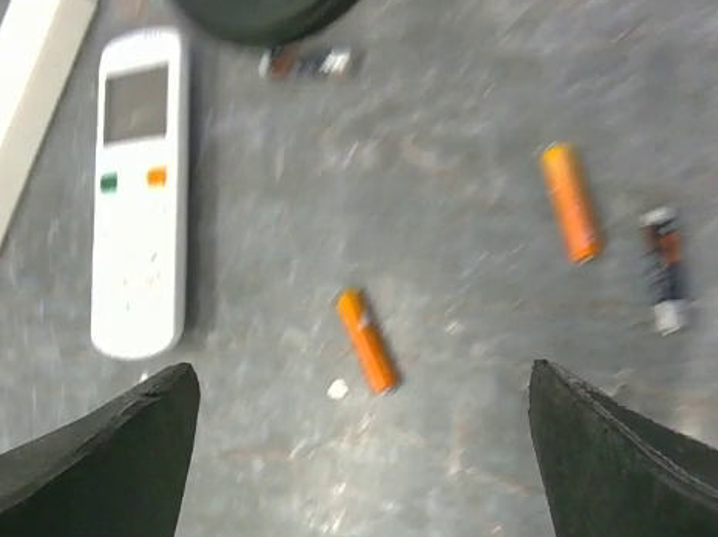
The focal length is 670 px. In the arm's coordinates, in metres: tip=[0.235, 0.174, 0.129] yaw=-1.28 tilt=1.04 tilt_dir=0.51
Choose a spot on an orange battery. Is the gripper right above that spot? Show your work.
Orange battery: at (349, 306)
Spot straight below the gripper: (471, 378)
Error right in the image ≈ -0.046 m
Error up in the image ≈ 0.030 m
Image right, in the arm's axes = (cos(yaw), sin(yaw)) = (cos(-1.28), sin(-1.28)) = (0.287, -0.958)
Image up, in the arm's axes = (-sin(yaw), cos(yaw)) = (0.958, 0.287)
Move = error right × image right + error up × image up = -0.046 × (0.287, -0.958) + 0.030 × (0.958, 0.287) = (0.016, 0.053) m
Target = tip + move = (0.235, 0.174) + (0.016, 0.053) = (0.251, 0.227) m
Length of the move = √(0.016² + 0.053²) = 0.055 m
Lined up (within 0.02 m)? 0.055 ≥ 0.02, so no
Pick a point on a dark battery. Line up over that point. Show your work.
Dark battery: at (658, 222)
Spot straight below the gripper: (471, 378)
Error right in the image ≈ 0.069 m
Error up in the image ≈ 0.053 m
Image right, in the arm's axes = (cos(yaw), sin(yaw)) = (cos(-1.28), sin(-1.28)) = (0.287, -0.958)
Image up, in the arm's axes = (-sin(yaw), cos(yaw)) = (0.958, 0.287)
Move = error right × image right + error up × image up = 0.069 × (0.287, -0.958) + 0.053 × (0.958, 0.287) = (0.071, -0.051) m
Target = tip + move = (0.235, 0.174) + (0.071, -0.051) = (0.306, 0.123) m
Length of the move = √(0.071² + (-0.051)²) = 0.087 m
Already lined up (within 0.02 m)? 0.087 ≥ 0.02, so no
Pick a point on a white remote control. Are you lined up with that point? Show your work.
White remote control: at (141, 161)
Spot straight below the gripper: (471, 378)
Error right in the image ≈ -0.139 m
Error up in the image ≈ 0.096 m
Image right, in the arm's axes = (cos(yaw), sin(yaw)) = (cos(-1.28), sin(-1.28)) = (0.287, -0.958)
Image up, in the arm's axes = (-sin(yaw), cos(yaw)) = (0.958, 0.287)
Move = error right × image right + error up × image up = -0.139 × (0.287, -0.958) + 0.096 × (0.958, 0.287) = (0.052, 0.161) m
Target = tip + move = (0.235, 0.174) + (0.052, 0.161) = (0.287, 0.335) m
Length of the move = √(0.052² + 0.161²) = 0.169 m
Lined up (within 0.02 m)? 0.169 ≥ 0.02, so no
